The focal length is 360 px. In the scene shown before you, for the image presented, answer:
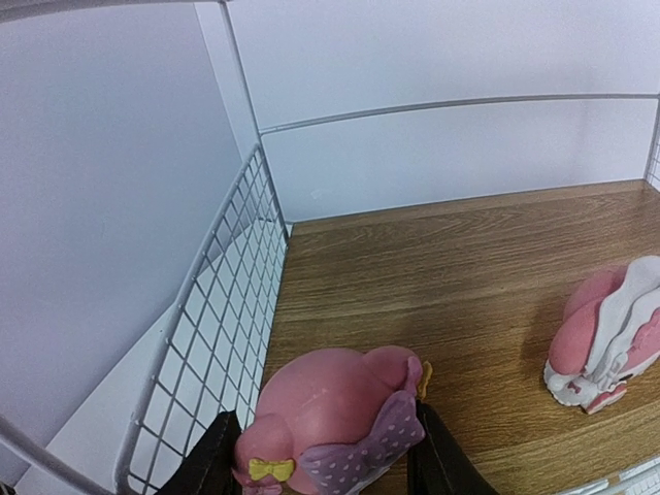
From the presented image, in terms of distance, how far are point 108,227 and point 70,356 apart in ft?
0.692

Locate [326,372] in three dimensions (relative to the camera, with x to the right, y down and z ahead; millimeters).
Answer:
(1, 29, 80)

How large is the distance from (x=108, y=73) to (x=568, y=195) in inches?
22.86

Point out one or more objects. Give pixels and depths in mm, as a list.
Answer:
- purple dotted bow (363, 452): 70 mm

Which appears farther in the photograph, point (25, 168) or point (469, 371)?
point (25, 168)

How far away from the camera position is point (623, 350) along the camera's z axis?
7.1 cm

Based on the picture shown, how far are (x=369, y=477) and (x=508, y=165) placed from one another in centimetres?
50.1

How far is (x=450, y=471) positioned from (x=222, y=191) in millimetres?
685

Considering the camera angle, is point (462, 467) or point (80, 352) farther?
point (80, 352)

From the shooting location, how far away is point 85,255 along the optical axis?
44.6 centimetres

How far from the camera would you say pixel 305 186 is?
0.677 metres

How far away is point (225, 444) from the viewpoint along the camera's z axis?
0.078m

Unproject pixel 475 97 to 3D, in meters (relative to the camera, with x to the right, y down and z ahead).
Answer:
(0.210, -0.207, 0.428)

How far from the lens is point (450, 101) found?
0.451 m

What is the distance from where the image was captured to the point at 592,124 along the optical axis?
360 mm

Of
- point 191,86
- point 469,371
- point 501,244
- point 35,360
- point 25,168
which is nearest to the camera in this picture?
point 469,371

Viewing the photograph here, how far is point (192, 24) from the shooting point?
0.527m

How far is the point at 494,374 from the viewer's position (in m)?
0.127
